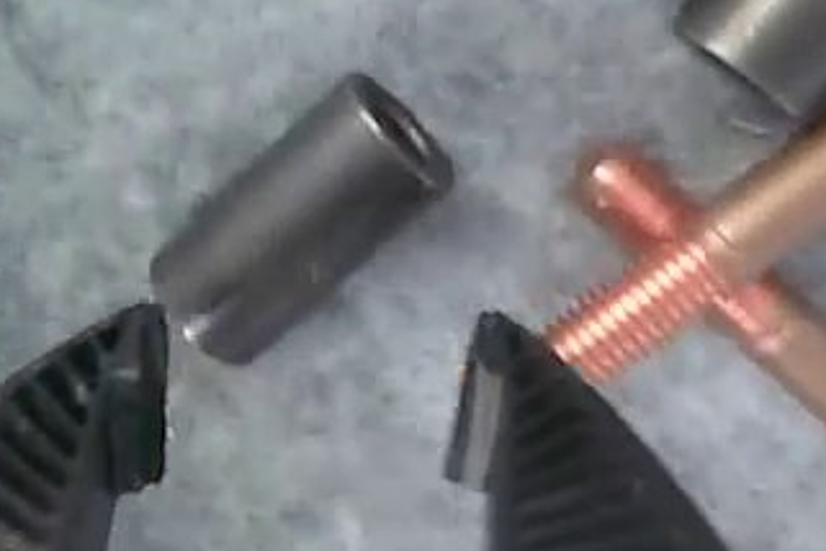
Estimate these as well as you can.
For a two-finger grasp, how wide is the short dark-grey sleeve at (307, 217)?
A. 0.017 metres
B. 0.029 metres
A
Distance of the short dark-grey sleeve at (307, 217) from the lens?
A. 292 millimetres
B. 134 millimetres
B
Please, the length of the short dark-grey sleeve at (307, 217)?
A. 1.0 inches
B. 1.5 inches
B
